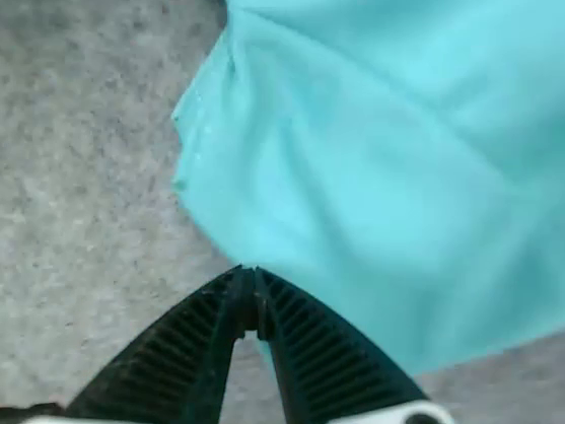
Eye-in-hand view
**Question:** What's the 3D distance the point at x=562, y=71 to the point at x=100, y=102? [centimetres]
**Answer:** 13.0

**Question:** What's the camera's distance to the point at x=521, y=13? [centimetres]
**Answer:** 12.6

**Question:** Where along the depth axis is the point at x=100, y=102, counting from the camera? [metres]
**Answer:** 0.129

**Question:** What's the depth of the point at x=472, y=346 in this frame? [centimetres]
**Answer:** 15.3

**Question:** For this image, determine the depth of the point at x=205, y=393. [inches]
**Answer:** 3.6

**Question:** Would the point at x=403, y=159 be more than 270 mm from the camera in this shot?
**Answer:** no

